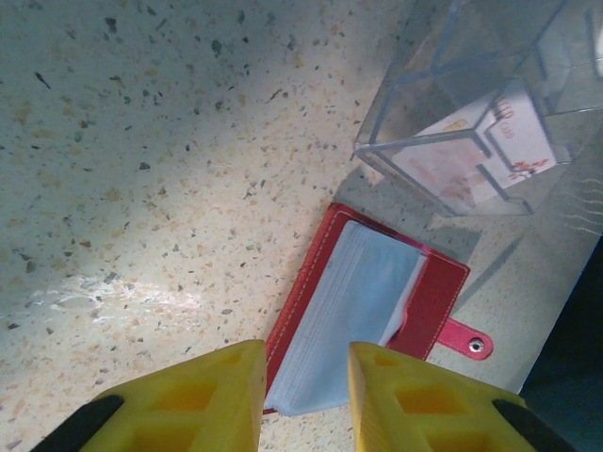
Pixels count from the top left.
Prompt: Is the distance from the camera to the surface at (354, 132) smaller than the distance from the camera to the surface at (422, 209)? Yes or no?
Response: Yes

Prompt: Determine whether the surface at (418, 40) is positioned farther from the camera than the surface at (11, 139). Yes or no?
Response: Yes

Prompt: Kindly provide the distance between the surface at (11, 139) and the surface at (422, 209). Use metres.
Response: 0.186

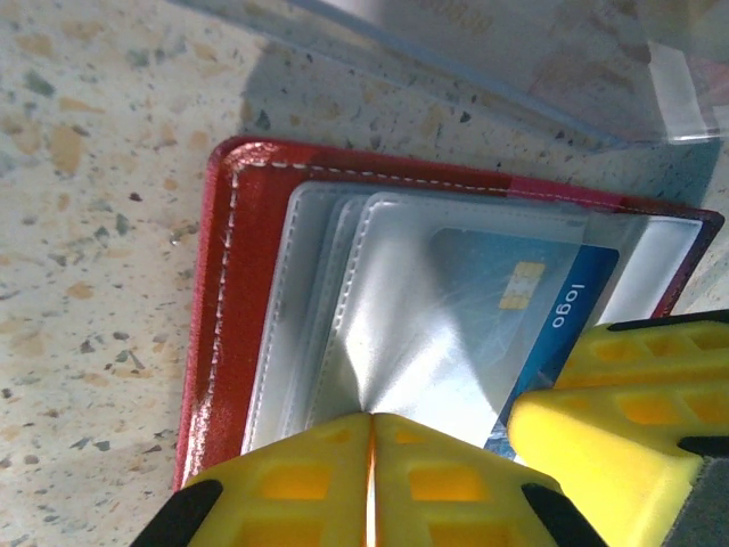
Prompt: Is the distance from the camera to the surface at (684, 380) smaller than the distance from the camera to the surface at (190, 226)? Yes or no?
Response: No

Prompt: Determine whether the surface at (202, 315) is positioned farther from the camera than the surface at (155, 503). Yes or no?
Response: No

Prompt: Kindly provide the distance between the surface at (684, 380) and the surface at (399, 292). Use metres.
Response: 0.077

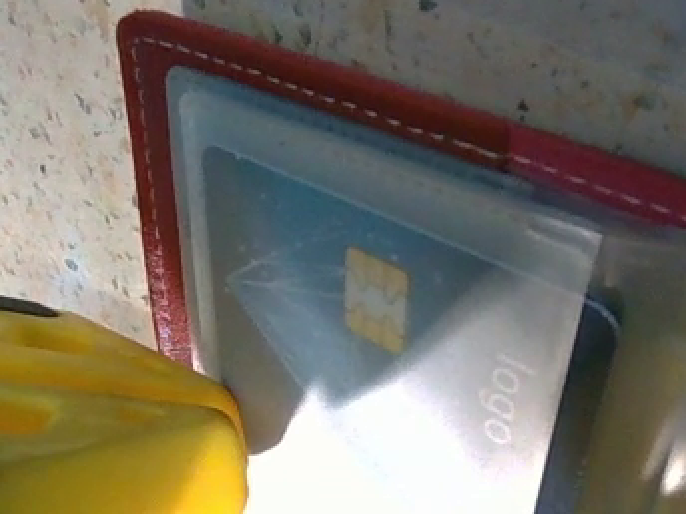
Prompt: Is the distance from the camera to the surface at (262, 176) smaller than the distance from the camera to the surface at (58, 331)? Yes or no?
Response: Yes

Prompt: Determine whether the surface at (573, 86) is positioned farther from the camera than the surface at (186, 495). Yes or no?
Response: No

Prompt: Kindly provide the distance between the surface at (262, 176) and the dark blue card at (375, 347). Use metres.
Response: 0.023

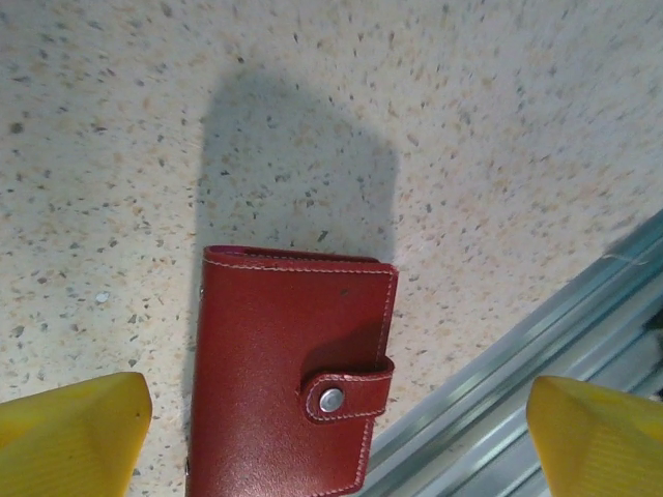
Prompt: Is the distance from the camera to the card holder at (285, 362) smaller than the distance from the camera to the surface at (82, 387)? Yes or no?
Response: No

Prompt: Determine whether the surface at (458, 211) is positioned farther from the camera than the surface at (600, 477). Yes or no?
Response: Yes

Prompt: Kindly provide the distance between the card holder at (285, 362) and the surface at (316, 452). Use metres.
Response: 0.043

